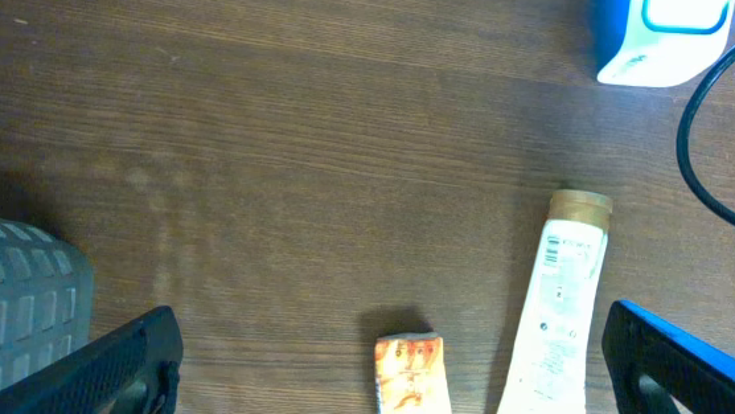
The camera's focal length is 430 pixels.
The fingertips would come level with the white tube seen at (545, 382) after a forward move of 16 centimeters.
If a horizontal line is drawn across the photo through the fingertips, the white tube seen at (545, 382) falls below it.
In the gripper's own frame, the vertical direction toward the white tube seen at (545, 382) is down.
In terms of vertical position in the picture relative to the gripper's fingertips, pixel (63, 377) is further down.
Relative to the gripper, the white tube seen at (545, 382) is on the right.
